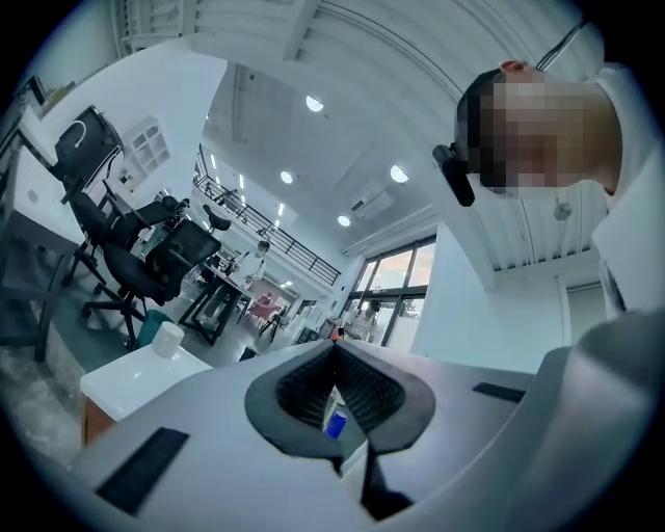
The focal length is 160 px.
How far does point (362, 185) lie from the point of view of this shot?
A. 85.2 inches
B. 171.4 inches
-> B
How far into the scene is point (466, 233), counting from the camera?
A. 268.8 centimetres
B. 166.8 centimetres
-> B
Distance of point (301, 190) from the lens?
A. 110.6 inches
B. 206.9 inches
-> B
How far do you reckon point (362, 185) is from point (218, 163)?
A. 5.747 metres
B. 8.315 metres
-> A
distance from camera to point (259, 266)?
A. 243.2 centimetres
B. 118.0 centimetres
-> A
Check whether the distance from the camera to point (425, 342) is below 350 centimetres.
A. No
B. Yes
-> B
